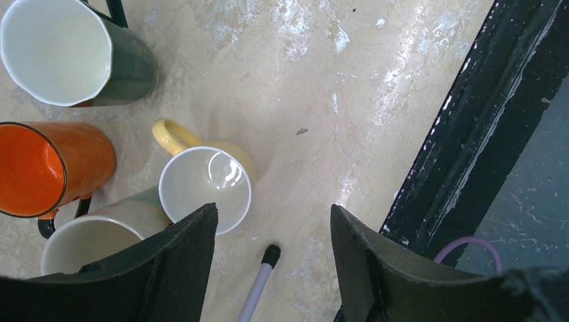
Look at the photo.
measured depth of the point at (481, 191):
350 millimetres
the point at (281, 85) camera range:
332 millimetres
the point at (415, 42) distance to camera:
325 millimetres
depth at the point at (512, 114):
333 millimetres
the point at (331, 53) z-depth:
326 millimetres
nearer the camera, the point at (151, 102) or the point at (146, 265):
The point at (146, 265)
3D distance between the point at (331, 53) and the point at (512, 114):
224 millimetres
